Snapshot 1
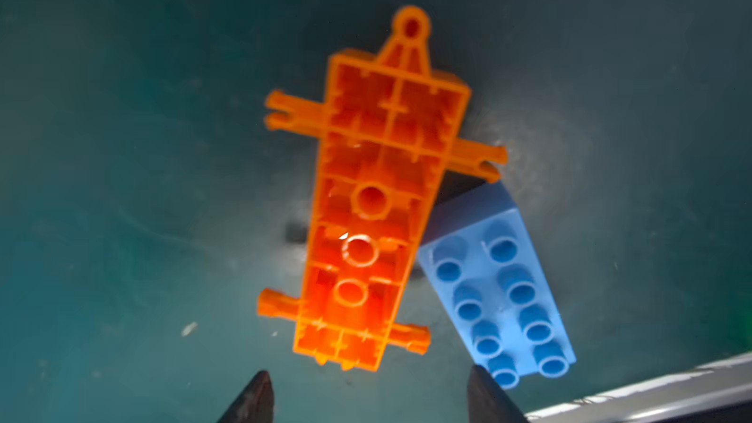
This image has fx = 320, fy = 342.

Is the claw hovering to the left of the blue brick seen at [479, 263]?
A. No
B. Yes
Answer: B. Yes
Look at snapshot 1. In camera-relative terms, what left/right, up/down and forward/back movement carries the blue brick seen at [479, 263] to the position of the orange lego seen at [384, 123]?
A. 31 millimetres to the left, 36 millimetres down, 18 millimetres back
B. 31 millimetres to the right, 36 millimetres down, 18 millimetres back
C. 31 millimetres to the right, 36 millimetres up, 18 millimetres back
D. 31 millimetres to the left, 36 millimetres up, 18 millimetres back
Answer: D. 31 millimetres to the left, 36 millimetres up, 18 millimetres back
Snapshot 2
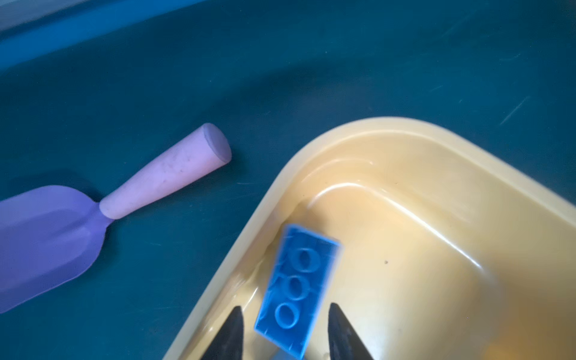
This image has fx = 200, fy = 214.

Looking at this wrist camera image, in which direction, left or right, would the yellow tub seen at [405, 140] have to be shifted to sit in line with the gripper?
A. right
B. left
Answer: B. left
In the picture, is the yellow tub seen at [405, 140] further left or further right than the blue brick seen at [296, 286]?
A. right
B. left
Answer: A. right
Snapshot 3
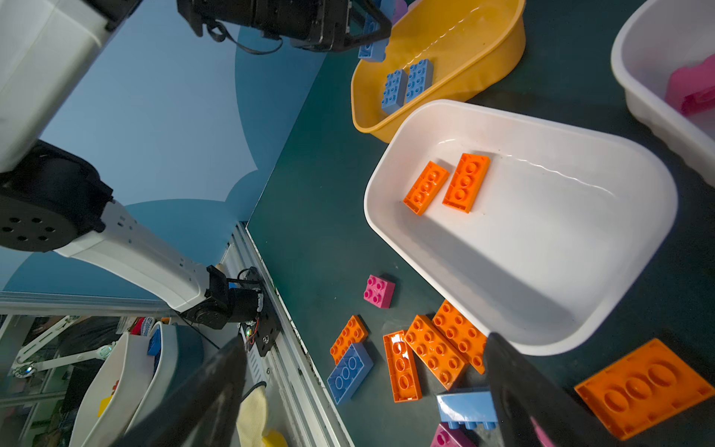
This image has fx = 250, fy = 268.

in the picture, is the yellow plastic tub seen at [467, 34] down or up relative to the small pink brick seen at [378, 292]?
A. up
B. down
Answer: A. up
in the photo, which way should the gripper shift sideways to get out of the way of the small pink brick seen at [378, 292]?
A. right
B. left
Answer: B. left
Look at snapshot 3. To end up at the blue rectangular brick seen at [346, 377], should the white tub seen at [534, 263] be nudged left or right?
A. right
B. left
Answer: B. left
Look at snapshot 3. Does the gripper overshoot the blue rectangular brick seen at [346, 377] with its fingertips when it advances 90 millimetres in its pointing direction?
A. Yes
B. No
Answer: B. No
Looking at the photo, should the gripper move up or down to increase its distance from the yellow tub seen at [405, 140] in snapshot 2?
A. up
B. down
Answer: B. down
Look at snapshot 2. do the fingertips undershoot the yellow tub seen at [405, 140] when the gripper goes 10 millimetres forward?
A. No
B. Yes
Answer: B. Yes
